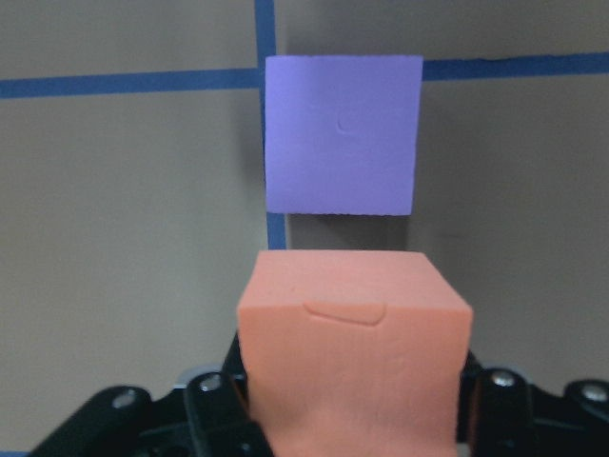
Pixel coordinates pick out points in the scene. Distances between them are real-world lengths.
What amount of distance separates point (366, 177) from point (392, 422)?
89 mm

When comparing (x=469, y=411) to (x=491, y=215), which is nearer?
(x=469, y=411)

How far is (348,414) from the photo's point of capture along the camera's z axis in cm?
12.6

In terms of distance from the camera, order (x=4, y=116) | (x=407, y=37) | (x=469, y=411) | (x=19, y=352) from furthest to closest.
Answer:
(x=19, y=352)
(x=4, y=116)
(x=407, y=37)
(x=469, y=411)

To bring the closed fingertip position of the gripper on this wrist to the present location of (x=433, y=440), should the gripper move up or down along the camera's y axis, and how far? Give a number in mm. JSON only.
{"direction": "down", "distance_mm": 22}

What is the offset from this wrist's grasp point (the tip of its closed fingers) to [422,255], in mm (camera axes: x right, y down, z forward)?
(28, -28, 2)

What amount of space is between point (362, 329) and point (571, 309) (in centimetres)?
18.1

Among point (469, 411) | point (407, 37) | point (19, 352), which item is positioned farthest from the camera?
point (19, 352)

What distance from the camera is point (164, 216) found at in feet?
0.81

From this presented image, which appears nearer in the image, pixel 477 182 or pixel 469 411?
pixel 469 411

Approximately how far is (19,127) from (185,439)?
21.9 cm

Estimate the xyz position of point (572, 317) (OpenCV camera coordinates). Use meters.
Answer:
(0.144, 0.050, 0.247)

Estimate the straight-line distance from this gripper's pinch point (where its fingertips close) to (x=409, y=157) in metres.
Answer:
0.07

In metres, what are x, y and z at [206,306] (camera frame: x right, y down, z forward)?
(-0.062, 0.046, 0.261)

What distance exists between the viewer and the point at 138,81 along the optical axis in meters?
0.23

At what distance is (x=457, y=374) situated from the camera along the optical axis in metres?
0.12

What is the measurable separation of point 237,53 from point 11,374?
0.804 ft

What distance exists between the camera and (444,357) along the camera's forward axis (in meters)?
0.12

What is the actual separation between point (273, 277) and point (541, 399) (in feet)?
0.26

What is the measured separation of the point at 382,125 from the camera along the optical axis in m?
0.17

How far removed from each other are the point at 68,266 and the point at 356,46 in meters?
0.20

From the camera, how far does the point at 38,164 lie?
24.6 cm

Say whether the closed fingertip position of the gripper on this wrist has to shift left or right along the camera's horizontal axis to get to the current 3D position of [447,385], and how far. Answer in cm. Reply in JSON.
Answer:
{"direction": "right", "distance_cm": 2.6}

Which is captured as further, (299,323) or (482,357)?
(482,357)

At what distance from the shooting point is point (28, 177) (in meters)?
0.25

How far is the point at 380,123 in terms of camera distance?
169mm

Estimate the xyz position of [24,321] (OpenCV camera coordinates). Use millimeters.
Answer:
(-177, 58, 272)
